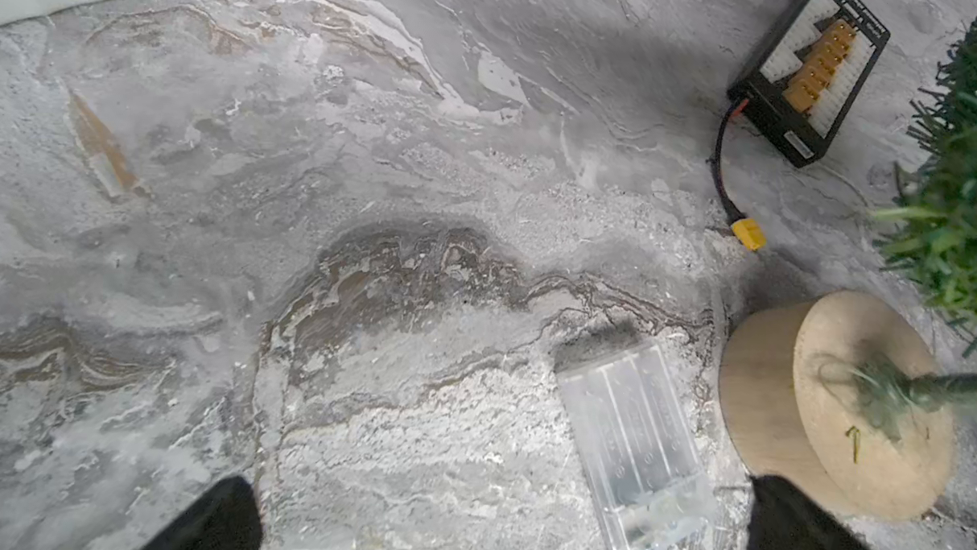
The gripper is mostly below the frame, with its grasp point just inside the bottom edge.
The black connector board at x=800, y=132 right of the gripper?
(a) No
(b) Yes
(b) Yes
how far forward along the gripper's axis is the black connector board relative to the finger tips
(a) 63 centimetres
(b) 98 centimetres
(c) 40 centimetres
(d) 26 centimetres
(d) 26 centimetres
